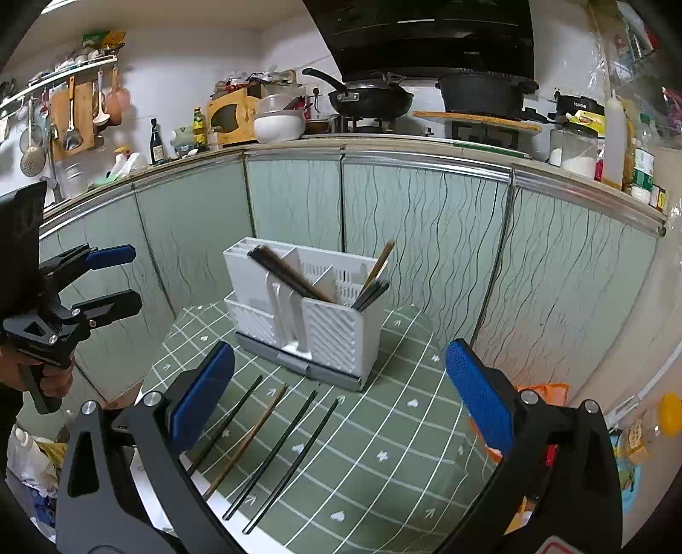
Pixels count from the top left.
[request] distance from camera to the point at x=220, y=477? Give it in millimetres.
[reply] About 236 mm
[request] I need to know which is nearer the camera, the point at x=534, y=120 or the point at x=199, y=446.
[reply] The point at x=199, y=446
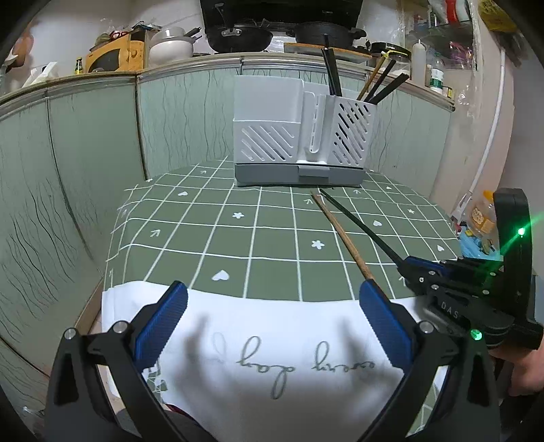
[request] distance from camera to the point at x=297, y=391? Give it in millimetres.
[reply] About 102 mm
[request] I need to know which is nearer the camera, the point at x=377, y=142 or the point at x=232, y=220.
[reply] The point at x=232, y=220
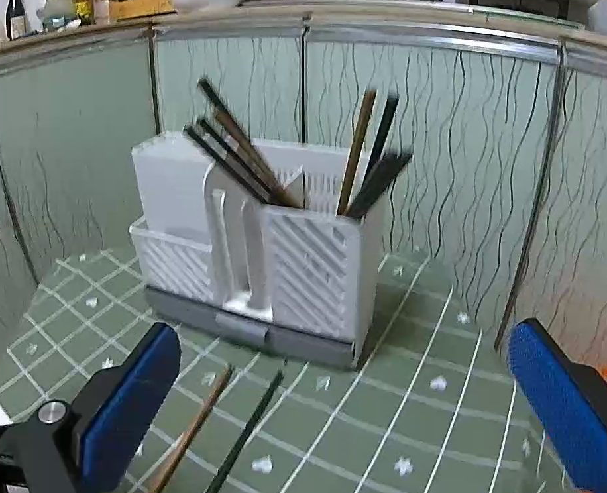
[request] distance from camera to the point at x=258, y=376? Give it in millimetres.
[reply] About 371 mm
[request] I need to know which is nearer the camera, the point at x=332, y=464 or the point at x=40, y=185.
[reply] The point at x=332, y=464
